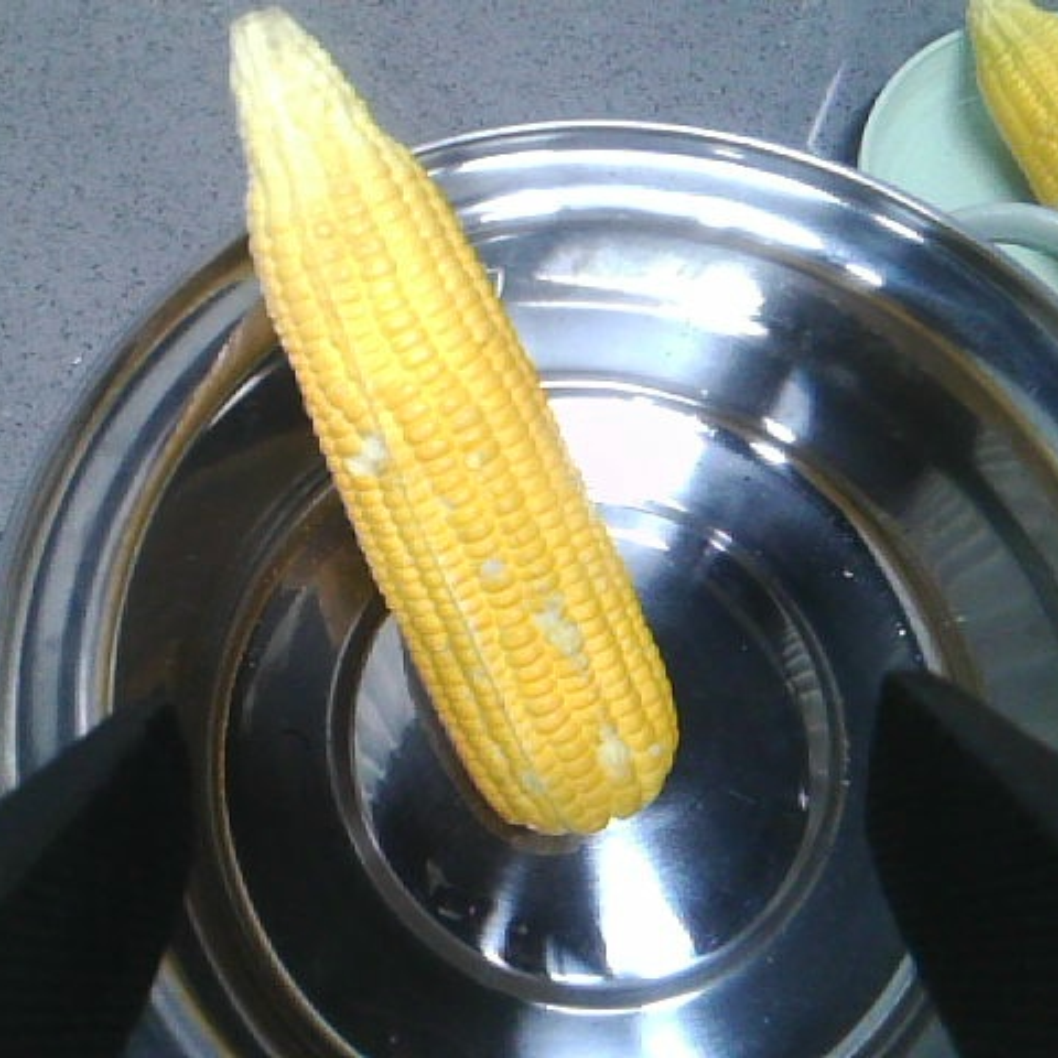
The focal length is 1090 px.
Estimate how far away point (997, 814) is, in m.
0.090
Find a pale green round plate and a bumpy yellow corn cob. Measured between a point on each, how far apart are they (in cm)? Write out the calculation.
Pale green round plate: pixel (933, 144), depth ~ 42.3 cm
Bumpy yellow corn cob: pixel (488, 545), depth ~ 22.1 cm
Offset in the image plane ~ 21.7 cm
Depth offset = 42.3 - 22.1 = 20.2 cm
Straight-line distance = sqrt(offset in the image plane**2 + depth offset**2) = sqrt(21.7**2 + 20.2**2) = 29.6 cm
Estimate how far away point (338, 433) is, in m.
0.223
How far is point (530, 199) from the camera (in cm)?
25.2
